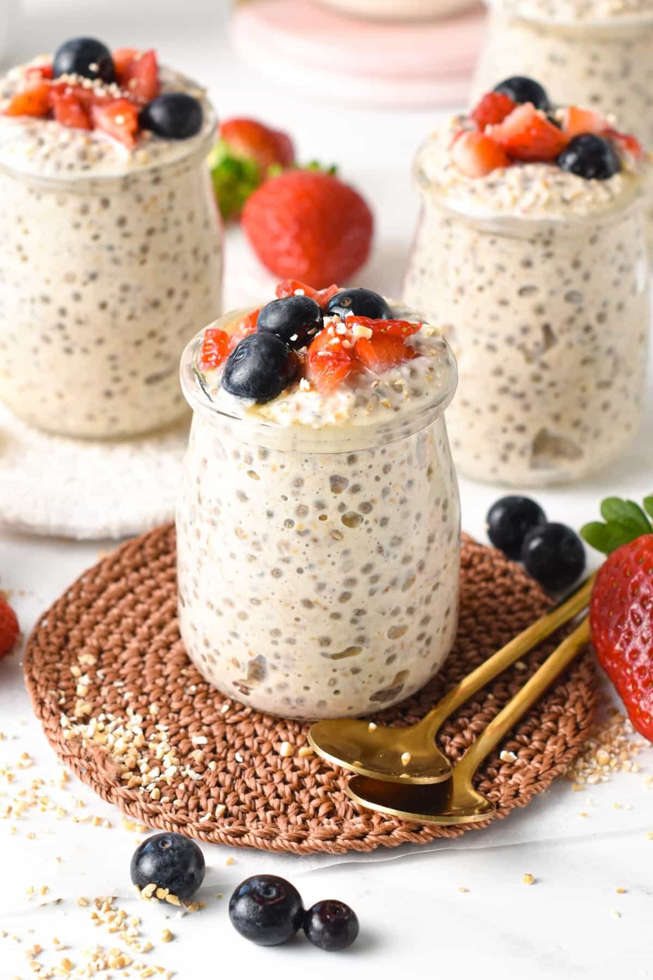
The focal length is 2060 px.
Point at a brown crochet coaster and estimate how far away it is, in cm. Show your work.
Location: (232, 746)
Edge pixels: (32, 699), (589, 726)
Size in pixels = √((589 - 32)² + (726 - 699)²) = 558 px
Actual size ≈ 13.9 cm
Depth = focal length × actual size / size in pixels = 2060 × 13.9 / 558 = 51.3 cm
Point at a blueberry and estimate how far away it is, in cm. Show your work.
Location: (259, 367)
Edge pixels: (223, 387), (292, 351)
Size in pixels = √((292 - 223)² + (387 - 351)²) = 78 px
Actual size ≈ 1.8 cm
Depth = focal length × actual size / size in pixels = 2060 × 1.8 / 78 = 47.5 cm
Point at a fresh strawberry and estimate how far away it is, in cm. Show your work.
Location: (308, 226)
Edge pixels: (245, 205), (370, 247)
Size in pixels = √((370 - 245)² + (247 - 205)²) = 132 px
Actual size ≈ 4.5 cm
Depth = focal length × actual size / size in pixels = 2060 × 4.5 / 132 = 70.2 cm
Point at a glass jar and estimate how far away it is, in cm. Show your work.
Location: (318, 555)
Edge pixels: (242, 311), (336, 716)
Size in pixels = √((336 - 242)² + (716 - 311)²) = 416 px
Actual size ≈ 10.1 cm
Depth = focal length × actual size / size in pixels = 2060 × 10.1 / 416 = 50.0 cm
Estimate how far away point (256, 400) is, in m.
0.483
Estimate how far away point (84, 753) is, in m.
0.506
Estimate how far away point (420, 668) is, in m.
0.519
